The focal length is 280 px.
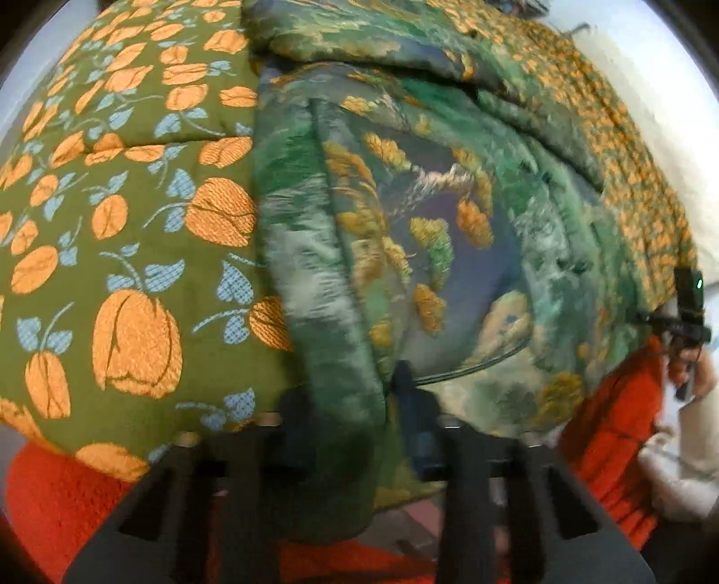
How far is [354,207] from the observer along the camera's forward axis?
9.8 centimetres

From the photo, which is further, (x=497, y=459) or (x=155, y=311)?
(x=155, y=311)

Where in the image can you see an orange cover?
(41, 494)

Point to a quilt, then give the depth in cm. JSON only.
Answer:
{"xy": [126, 215], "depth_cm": 10.7}

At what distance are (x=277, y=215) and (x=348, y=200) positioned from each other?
27 millimetres

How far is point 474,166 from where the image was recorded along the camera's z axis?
15.4 centimetres

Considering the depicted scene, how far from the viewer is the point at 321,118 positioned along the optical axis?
0.339 ft

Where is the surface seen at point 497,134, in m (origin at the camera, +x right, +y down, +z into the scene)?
(0.121, -0.142, 0.187)

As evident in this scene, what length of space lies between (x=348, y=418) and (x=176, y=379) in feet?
0.245

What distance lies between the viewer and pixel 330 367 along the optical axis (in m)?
0.089

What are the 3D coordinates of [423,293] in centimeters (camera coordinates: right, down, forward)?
(3.0, -0.2, 12.5)

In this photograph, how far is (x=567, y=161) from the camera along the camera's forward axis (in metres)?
0.258

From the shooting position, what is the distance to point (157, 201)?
0.117 m

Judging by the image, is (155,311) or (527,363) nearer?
(155,311)

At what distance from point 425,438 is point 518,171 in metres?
0.210

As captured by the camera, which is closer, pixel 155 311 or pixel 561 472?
pixel 561 472

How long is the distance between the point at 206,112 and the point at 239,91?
0.033 metres

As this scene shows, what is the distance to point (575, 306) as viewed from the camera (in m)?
0.159

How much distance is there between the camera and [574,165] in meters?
0.262
